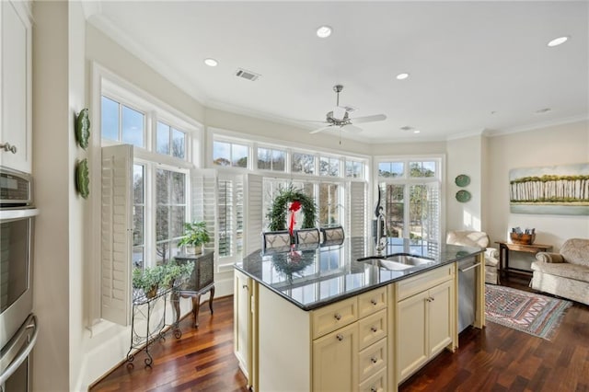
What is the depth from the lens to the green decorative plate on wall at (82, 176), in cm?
173.1
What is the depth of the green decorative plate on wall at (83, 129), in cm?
172.0
